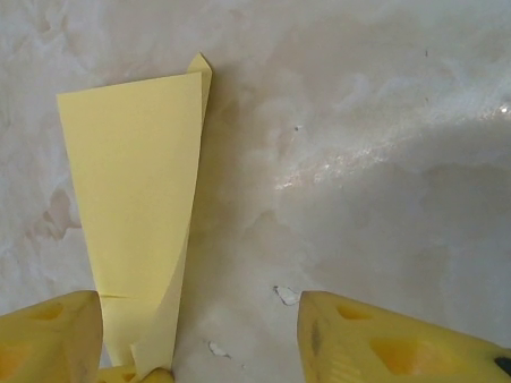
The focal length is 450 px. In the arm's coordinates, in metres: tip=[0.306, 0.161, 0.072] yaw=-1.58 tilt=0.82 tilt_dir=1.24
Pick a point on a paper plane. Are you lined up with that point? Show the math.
Paper plane: at (135, 196)
Going straight down, the gripper lands at: (345, 230)
Offset right in the image ≈ -0.093 m
Offset up in the image ≈ -0.009 m (as if seen from straight overhead; perspective puts the point's pixel above the landing spot)
Image right, in the arm's axes = (cos(yaw), sin(yaw)) = (cos(-1.58), sin(-1.58)) = (-0.009, -1.000)
Image up, in the arm's axes = (-sin(yaw), cos(yaw)) = (1.000, -0.009)
Move = offset right × image right + offset up × image up = -0.093 × (-0.009, -1.000) + (-0.009) × (1.000, -0.009) = (-0.008, 0.093) m
Goal = tip + move = (0.306, 0.161) + (-0.008, 0.093) = (0.298, 0.254) m
Distance to move = √((-0.008)² + 0.093²) = 0.093 m
Lined up (within 0.02 m)? 0.093 ≥ 0.02, so no
